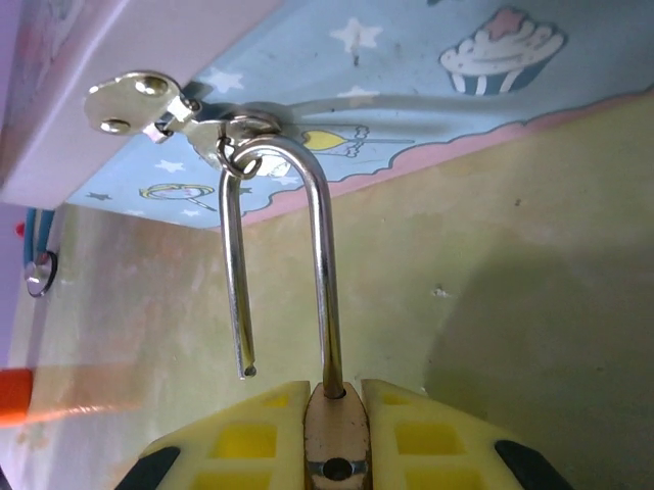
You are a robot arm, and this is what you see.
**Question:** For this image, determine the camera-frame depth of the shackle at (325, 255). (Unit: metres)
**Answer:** 0.079 metres.

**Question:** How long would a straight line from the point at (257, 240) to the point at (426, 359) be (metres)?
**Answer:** 0.080 metres.

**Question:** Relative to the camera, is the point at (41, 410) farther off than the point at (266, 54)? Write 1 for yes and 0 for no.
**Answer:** 1

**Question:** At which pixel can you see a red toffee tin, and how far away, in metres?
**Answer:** This image doesn't seem to have a red toffee tin in it.

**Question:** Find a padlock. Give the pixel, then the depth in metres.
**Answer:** (335, 444), 0.070 metres

